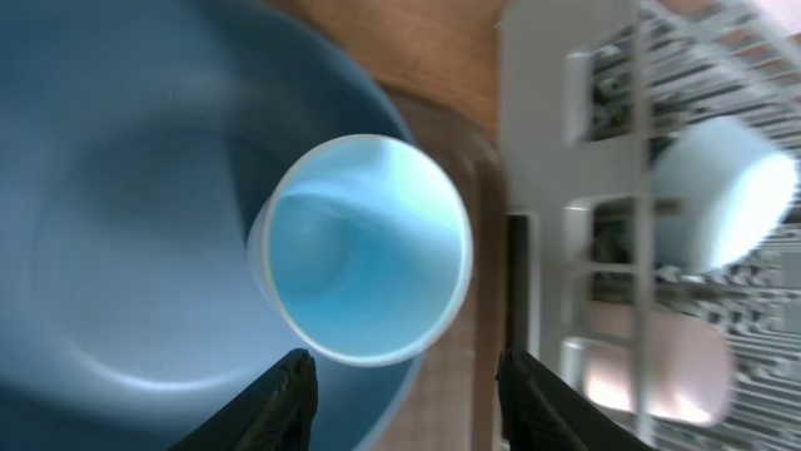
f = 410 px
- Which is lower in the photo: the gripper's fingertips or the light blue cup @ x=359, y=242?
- The gripper's fingertips.
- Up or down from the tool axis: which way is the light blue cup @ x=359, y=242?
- Down.
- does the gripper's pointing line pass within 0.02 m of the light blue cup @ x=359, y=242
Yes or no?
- No.
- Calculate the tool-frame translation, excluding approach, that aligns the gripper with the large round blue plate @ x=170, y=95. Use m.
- 0.10 m left, 0.04 m up.
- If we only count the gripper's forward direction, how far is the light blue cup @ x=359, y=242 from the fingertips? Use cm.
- Approximately 12 cm.
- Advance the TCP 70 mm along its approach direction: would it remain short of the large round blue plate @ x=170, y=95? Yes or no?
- Yes.
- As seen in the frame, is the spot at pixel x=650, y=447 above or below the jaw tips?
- Below.
